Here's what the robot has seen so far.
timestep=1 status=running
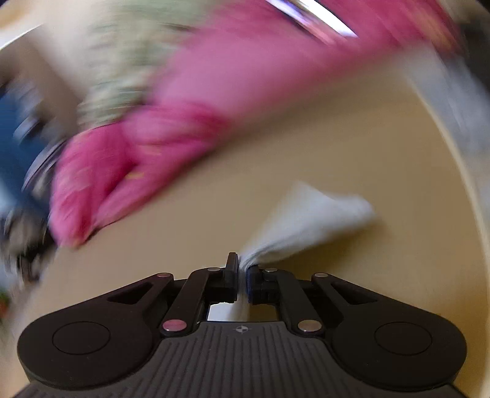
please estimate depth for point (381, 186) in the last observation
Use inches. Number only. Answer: 8.5
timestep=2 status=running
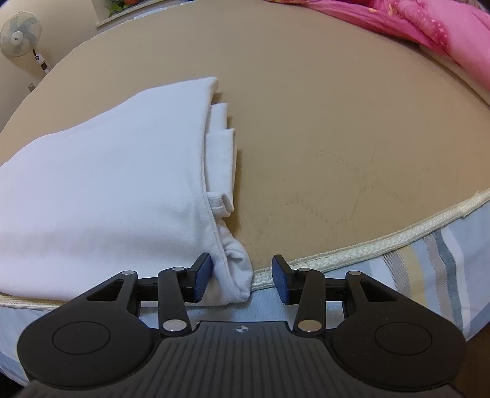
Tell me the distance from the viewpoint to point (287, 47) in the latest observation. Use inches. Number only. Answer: 15.3
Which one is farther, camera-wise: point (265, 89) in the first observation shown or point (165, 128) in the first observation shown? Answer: point (165, 128) in the first observation shown
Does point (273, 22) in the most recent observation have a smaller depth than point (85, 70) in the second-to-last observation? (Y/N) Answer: Y.
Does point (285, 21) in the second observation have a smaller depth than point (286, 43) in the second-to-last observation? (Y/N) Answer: N.
